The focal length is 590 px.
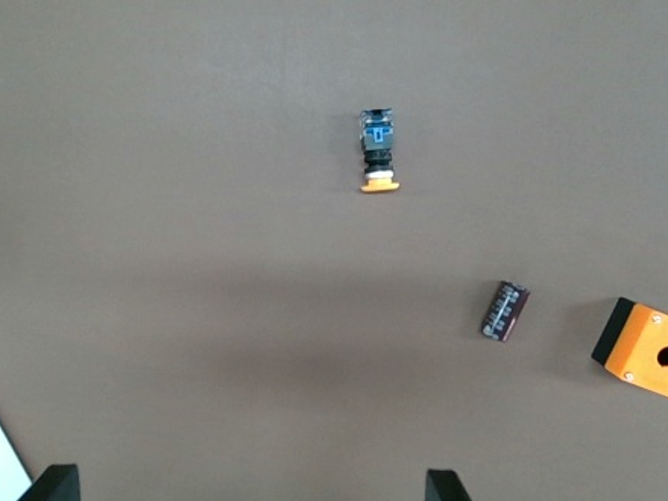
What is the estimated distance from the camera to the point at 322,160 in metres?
0.624

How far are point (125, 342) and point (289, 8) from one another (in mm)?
398

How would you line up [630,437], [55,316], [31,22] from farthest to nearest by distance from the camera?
1. [630,437]
2. [55,316]
3. [31,22]

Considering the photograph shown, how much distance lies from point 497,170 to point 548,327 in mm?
185

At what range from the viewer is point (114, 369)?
648 millimetres

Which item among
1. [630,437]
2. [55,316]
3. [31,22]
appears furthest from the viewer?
[630,437]

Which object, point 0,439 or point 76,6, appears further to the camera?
point 0,439

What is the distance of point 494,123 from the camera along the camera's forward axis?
0.627 m

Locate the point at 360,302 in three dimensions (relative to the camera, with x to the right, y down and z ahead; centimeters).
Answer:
(2.8, 5.8, 65.0)

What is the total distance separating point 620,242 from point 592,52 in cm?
20.1

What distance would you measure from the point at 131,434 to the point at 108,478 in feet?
0.212

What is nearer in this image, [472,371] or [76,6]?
[76,6]

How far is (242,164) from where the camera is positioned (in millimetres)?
620

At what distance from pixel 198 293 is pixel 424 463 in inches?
12.95

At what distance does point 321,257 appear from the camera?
2.101 feet

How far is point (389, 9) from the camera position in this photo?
0.603m

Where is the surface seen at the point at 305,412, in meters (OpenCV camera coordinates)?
(-0.033, 0.186, 0.668)

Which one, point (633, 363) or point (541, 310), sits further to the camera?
point (541, 310)

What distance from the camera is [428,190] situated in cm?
63.5

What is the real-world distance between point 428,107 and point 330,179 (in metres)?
0.126

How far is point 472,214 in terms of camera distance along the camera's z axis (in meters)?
0.641

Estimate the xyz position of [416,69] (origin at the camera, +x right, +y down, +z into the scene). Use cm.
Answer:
(8.4, -18.5, 61.3)

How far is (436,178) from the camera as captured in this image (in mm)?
633
